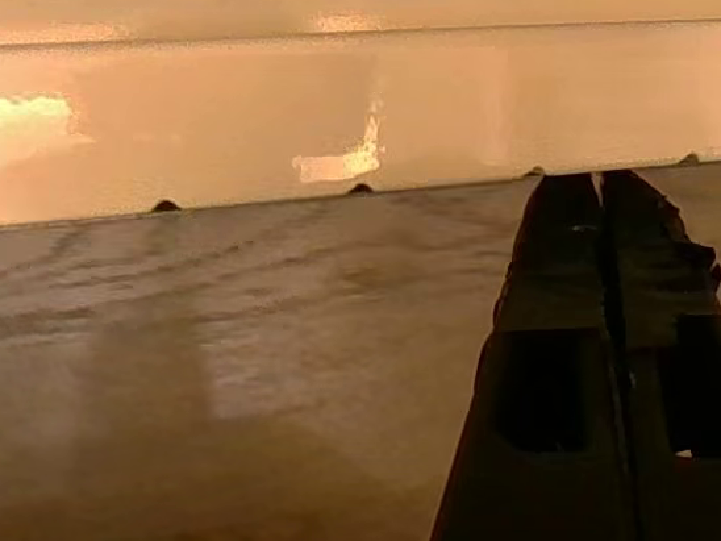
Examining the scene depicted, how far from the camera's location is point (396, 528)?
0.57 meters

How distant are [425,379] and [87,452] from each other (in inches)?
7.99

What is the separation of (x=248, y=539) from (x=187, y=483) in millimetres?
53

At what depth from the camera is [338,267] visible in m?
0.53

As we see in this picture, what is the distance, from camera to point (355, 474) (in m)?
0.56

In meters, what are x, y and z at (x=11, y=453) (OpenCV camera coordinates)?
(-0.194, 0.103, 0.528)

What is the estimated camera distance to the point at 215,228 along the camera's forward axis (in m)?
0.52

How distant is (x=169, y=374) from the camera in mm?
532

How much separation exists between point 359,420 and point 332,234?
0.12 meters

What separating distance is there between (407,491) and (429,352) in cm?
9.4

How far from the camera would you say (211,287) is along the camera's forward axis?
1.728ft

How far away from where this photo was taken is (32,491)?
533 millimetres

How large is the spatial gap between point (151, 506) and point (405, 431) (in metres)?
0.16

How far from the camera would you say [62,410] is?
0.53 meters

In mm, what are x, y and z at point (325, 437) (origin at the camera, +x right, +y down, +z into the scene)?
(-19, 105, 551)

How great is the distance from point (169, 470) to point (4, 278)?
14.5 cm

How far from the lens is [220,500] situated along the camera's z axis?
0.55 metres

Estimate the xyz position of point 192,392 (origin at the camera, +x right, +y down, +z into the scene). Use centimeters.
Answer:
(-9.7, 7.3, 53.5)
